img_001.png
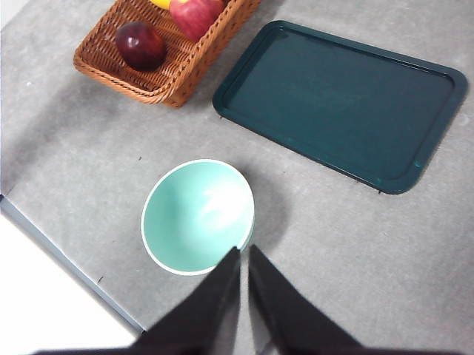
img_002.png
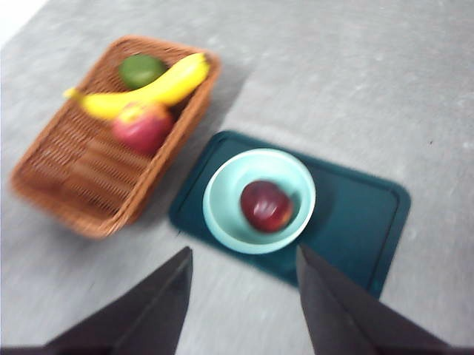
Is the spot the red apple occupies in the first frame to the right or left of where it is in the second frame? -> left
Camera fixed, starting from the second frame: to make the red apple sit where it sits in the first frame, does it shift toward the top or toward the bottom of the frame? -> toward the top
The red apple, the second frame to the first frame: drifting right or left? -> left
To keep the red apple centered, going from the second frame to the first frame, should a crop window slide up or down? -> up
